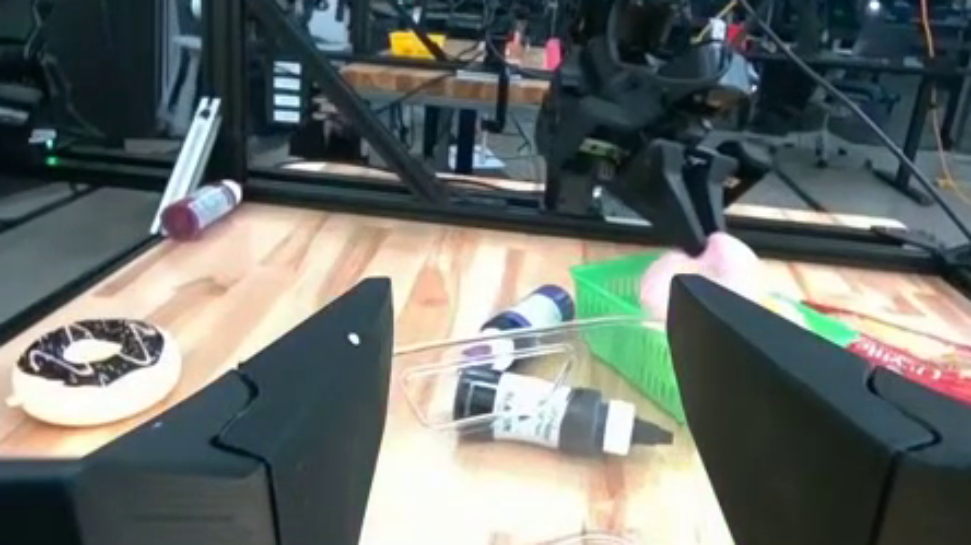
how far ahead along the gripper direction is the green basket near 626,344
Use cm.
29 centimetres
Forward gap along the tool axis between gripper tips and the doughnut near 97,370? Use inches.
9 inches
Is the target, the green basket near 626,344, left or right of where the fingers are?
Right
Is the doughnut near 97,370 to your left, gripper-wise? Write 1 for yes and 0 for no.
1
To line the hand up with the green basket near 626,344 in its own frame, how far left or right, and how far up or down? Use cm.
Right by 8 centimetres, down by 19 centimetres
